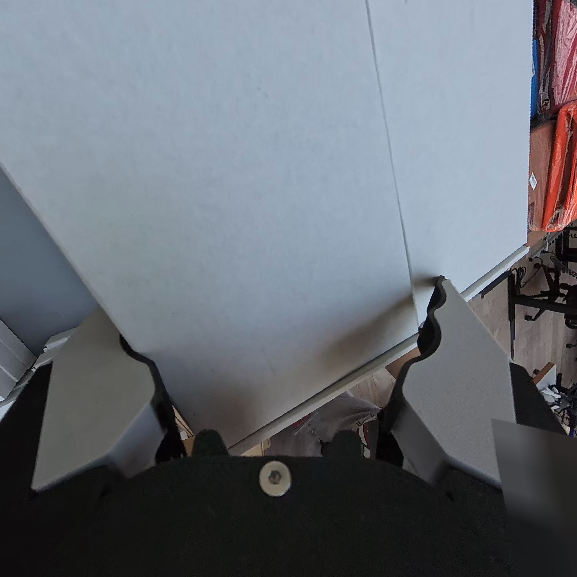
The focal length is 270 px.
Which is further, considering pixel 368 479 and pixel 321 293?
pixel 321 293

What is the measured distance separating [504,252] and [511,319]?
3.77 metres

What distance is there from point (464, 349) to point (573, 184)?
1.09m

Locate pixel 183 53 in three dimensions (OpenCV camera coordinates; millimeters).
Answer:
(-24, -53, 61)

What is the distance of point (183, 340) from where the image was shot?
0.08 metres

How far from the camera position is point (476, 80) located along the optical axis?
0.11 meters

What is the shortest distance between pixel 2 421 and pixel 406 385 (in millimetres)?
101

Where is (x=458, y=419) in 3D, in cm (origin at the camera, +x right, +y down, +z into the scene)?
(4.0, 3.1, 6.4)

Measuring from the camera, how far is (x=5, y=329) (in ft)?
1.59

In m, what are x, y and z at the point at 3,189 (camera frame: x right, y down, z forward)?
(-0.497, -0.172, 0.460)

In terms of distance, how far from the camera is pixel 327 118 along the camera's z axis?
0.267ft

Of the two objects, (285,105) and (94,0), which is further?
(285,105)

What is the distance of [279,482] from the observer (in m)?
0.05

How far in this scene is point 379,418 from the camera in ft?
1.86

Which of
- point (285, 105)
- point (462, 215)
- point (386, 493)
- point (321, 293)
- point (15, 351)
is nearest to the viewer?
point (386, 493)

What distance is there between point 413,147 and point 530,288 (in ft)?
13.18

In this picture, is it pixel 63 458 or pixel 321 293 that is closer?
pixel 63 458

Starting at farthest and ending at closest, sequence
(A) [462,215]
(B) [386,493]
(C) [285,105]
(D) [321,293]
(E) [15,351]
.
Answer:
(E) [15,351] → (A) [462,215] → (D) [321,293] → (C) [285,105] → (B) [386,493]

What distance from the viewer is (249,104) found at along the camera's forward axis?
7.0 centimetres

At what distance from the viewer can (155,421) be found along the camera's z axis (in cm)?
6.7

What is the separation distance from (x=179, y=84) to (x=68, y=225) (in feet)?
0.14

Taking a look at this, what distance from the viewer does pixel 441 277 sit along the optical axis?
12.4 cm

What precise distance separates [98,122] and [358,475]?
0.293ft
